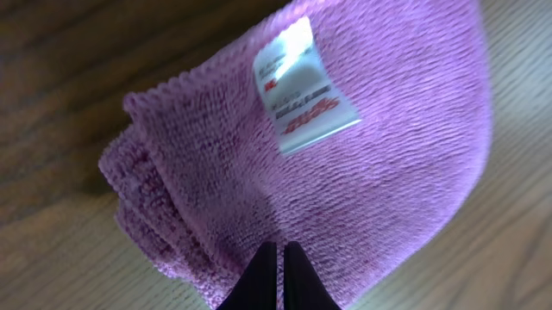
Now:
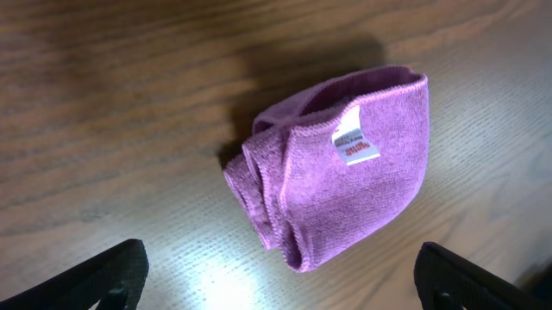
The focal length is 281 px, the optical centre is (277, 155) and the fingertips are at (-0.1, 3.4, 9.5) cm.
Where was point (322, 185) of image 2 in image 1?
[284, 191]
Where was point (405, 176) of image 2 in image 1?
[452, 149]
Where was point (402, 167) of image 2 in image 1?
[441, 133]
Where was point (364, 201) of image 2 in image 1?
[376, 208]
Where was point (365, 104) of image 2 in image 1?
[321, 12]
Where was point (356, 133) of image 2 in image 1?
[314, 82]
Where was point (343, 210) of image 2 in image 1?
[337, 233]
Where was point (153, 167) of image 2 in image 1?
[6, 231]
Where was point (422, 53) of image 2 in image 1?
out of view
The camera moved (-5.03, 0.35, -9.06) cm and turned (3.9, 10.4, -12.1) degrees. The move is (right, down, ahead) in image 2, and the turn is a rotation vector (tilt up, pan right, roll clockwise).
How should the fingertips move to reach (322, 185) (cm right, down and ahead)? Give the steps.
Match in image 1: (284, 191)
Lens distortion: small
Corrected for the turn = (284, 191) rotated by (-3.9, -10.4, 12.1) degrees = (223, 206)
Shift in x = 223 - 322 = -99 px
Pixels from centre = 223 - 277 = -54 px
Depth = (focal length * move right - pixels from centre * move ahead) / shift = (281 * (-5.03) - (-54) * (-9.06)) / (-99) = (-1413.43 - 489.24) / (-99) = -1902.67 / (-99) = 19.2 cm
Right of the camera = (x - centre x) * depth / focal length = (322 - 277) * 19.2 / 281 = 3.1 cm
Down from the camera = (y - centre y) * depth / focal length = (185 - 155) * 19.2 / 281 = 2.0 cm
Offset = (right, down, depth) - fingertips = (3.1, 2.0, 19.2) - (-0.1, 3.4, 9.5) = (3.2, -1.4, 9.7) cm
Is that point where the fingertips would close? no
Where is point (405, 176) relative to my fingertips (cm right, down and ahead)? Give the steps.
Match in image 1: (452, 149)
Lens distortion: small
Corrected for the turn = (452, 149) rotated by (-3.9, -10.4, 12.1) degrees = (384, 196)
Shift in x = 384 - 405 = -21 px
Pixels from centre = 384 - 277 = 107 px
Depth = (focal length * move right - pixels from centre * move ahead) / shift = (281 * (-5.03) - 107 * (-9.06)) / (-21) = (-1413.43 - (-969.42)) / (-21) = -444.01 / (-21) = 21.1 cm
Right of the camera = (x - centre x) * depth / focal length = (405 - 277) * 21.1 / 281 = 9.6 cm
Down from the camera = (y - centre y) * depth / focal length = (176 - 155) * 21.1 / 281 = 1.6 cm
Offset = (right, down, depth) - fingertips = (9.6, 1.6, 21.1) - (-0.1, 3.4, 9.5) = (9.7, -1.8, 11.6) cm
Is that point where the fingertips would close? no
